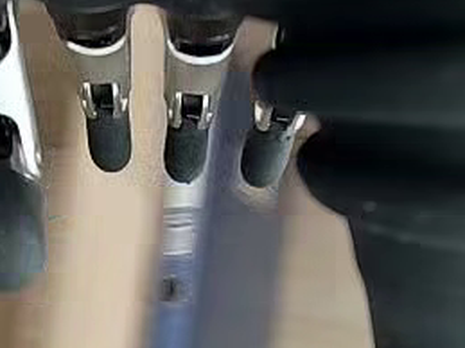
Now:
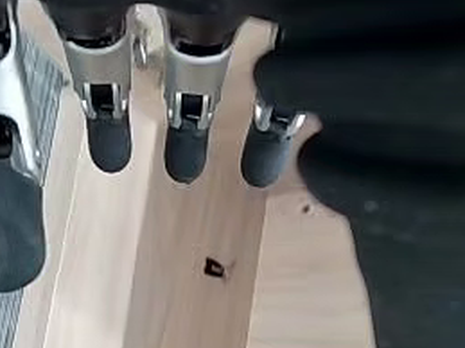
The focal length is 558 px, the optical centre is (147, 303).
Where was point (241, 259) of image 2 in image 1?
hidden
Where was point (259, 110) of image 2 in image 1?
on the gripper
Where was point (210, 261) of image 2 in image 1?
out of view
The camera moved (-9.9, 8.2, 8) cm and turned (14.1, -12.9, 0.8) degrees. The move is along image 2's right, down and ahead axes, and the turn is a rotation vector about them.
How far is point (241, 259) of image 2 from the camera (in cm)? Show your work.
In image 1: hidden, so can't triangulate
Depth ≈ 75.1 cm
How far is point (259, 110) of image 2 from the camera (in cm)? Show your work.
In image 1: it moves with the camera, so can't triangulate
Depth ≈ 15.1 cm
